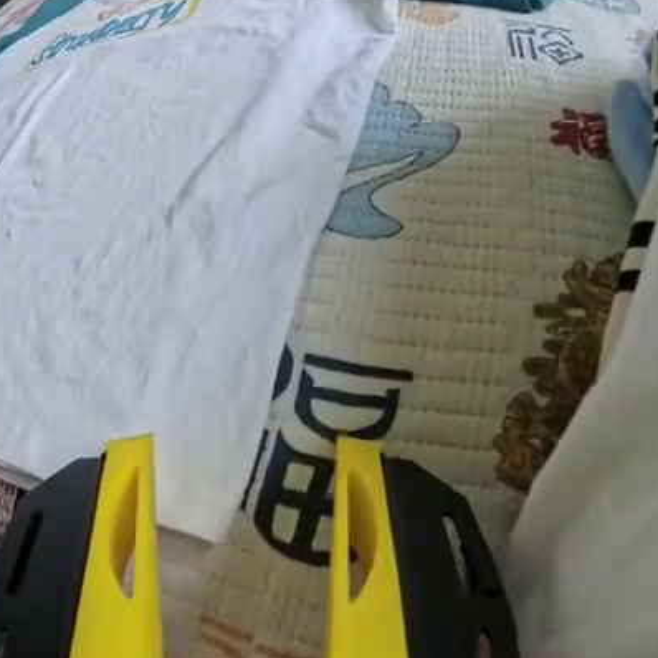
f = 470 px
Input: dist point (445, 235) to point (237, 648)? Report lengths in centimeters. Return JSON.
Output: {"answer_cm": 19.5}
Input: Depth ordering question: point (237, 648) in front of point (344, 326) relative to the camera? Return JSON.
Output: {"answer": true}
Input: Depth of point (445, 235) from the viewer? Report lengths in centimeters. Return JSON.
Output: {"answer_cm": 21.4}
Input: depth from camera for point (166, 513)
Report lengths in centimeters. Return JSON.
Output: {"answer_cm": 16.5}
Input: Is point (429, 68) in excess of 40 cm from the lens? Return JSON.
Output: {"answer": false}
